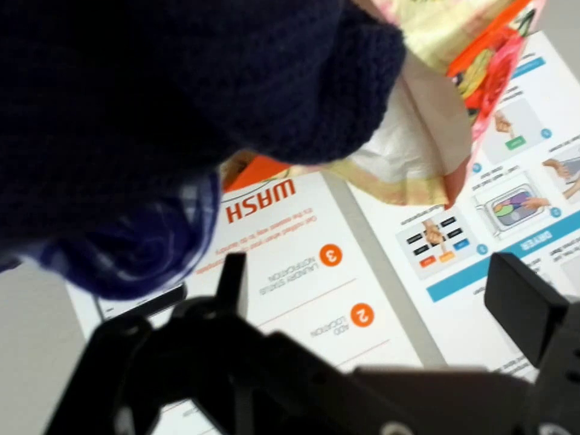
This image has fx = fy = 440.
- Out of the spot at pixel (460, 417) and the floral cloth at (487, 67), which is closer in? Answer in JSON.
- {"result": "spot at pixel (460, 417)"}
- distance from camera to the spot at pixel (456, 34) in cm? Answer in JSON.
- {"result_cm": 23.7}
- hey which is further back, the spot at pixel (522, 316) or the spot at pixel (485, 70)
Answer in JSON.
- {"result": "spot at pixel (485, 70)"}
